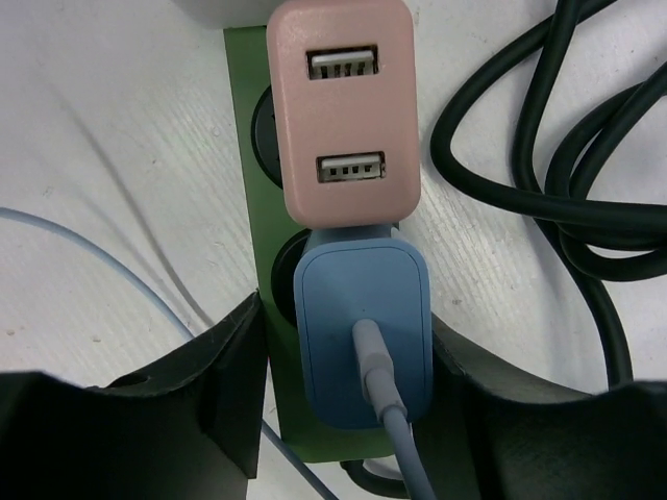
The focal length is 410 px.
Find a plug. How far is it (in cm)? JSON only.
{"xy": [341, 54], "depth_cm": 7.0}
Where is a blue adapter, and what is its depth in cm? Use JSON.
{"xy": [357, 273], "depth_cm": 8.5}
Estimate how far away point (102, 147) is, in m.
0.15
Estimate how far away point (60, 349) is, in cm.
17.0
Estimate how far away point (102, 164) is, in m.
0.15
